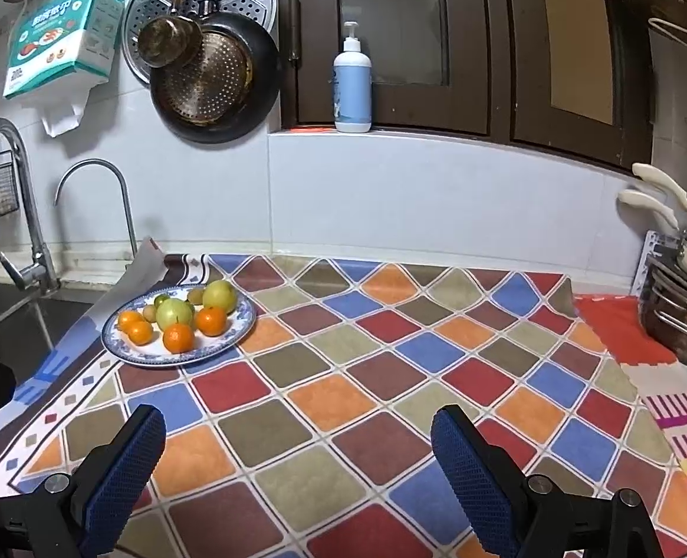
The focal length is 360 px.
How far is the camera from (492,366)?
0.414m

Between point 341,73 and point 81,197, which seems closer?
point 341,73

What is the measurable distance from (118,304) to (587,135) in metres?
0.881

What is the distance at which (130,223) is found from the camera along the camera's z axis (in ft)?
1.707

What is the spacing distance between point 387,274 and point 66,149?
69.2cm

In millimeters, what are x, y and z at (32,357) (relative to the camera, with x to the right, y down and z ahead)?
(-472, 113, 395)

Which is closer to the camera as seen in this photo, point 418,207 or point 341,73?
point 341,73

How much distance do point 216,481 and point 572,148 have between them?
74.8 cm

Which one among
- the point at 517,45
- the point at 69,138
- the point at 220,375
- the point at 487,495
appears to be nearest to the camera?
the point at 487,495

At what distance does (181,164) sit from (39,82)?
1.055ft

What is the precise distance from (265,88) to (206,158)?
161 mm

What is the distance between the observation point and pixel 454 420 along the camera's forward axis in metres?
0.101

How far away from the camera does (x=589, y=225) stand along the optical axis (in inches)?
21.58

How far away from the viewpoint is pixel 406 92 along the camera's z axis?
0.563 meters

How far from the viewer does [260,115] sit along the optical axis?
0.518 meters

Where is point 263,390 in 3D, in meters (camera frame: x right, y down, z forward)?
(-0.082, 0.116, 0.361)

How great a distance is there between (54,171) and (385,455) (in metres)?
0.822

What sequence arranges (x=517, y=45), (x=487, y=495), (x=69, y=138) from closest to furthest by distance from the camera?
(x=487, y=495)
(x=517, y=45)
(x=69, y=138)

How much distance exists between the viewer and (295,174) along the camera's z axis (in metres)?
0.567

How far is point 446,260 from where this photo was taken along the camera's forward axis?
0.591m

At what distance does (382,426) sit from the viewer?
0.323 metres

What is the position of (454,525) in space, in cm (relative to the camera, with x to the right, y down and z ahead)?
(9.2, 18.5, 22.2)

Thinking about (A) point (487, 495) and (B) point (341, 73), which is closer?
(A) point (487, 495)
